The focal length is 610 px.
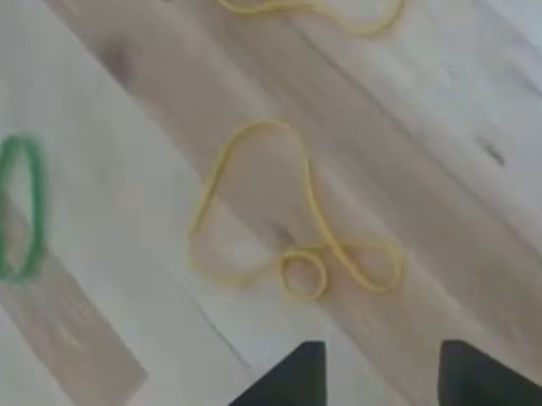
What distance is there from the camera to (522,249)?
0.22 metres

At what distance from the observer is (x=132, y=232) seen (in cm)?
29.9

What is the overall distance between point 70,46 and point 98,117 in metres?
0.04

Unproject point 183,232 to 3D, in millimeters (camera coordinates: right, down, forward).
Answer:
(-40, 14, 288)

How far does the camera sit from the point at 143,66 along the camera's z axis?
29.9 centimetres

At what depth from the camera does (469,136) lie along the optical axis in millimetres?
234

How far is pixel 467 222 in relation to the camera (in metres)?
0.23

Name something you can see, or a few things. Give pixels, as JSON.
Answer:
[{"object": "yellow band", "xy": [277, 218]}]

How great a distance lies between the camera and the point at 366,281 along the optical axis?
0.816 ft

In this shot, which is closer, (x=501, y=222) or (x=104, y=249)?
(x=501, y=222)

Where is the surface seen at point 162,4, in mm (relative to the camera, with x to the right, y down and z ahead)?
(-49, -91, 296)

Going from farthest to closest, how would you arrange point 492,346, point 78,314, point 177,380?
point 78,314
point 177,380
point 492,346

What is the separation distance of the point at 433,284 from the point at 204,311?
106mm

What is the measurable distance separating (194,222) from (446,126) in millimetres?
120

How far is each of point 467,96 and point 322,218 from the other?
7.6 cm

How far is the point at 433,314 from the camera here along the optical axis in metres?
0.24

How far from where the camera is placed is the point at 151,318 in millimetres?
294

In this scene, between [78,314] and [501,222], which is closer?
[501,222]
